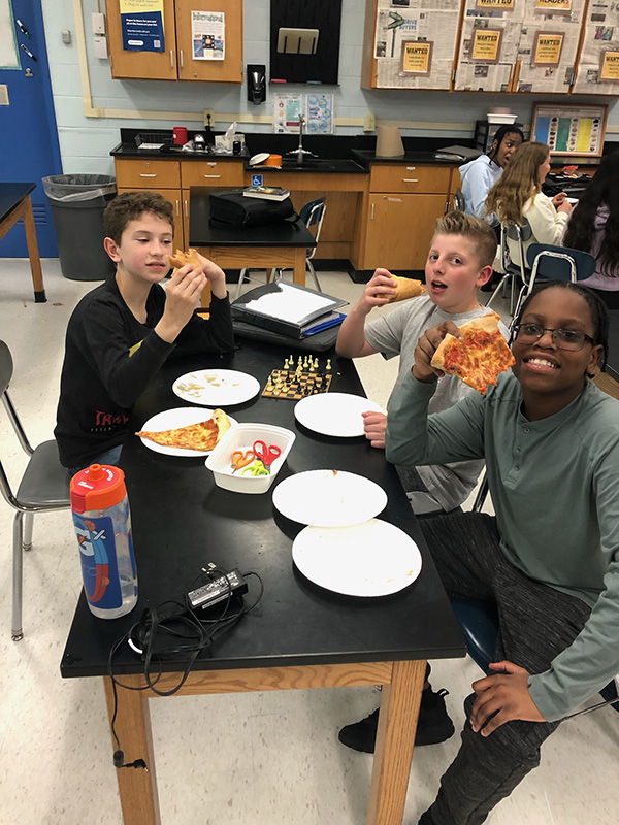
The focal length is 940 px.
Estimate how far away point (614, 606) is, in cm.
166.4
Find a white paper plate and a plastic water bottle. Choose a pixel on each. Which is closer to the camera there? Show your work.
White paper plate: at (358, 558), depth ≈ 170.1 cm
Plastic water bottle: at (104, 540), depth ≈ 150.6 cm
Comparison: 150.6 < 170.1
Closer to the camera: plastic water bottle
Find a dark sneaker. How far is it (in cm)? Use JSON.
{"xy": [425, 725], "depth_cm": 220.7}
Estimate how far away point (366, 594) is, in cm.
162.4
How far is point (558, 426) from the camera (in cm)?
187.7
